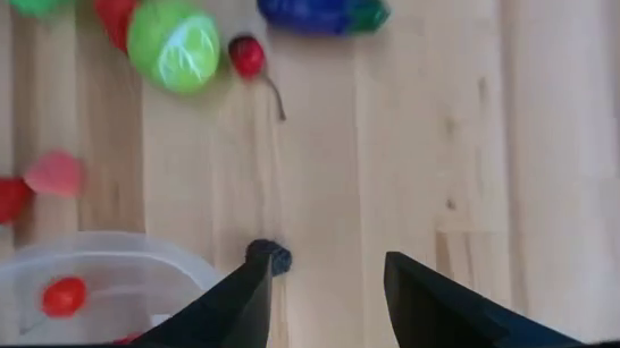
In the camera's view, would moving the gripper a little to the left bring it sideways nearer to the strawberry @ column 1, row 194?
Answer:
yes
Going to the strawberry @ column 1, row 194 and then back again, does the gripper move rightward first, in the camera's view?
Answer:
no
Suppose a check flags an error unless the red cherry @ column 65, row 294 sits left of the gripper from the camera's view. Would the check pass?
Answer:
yes
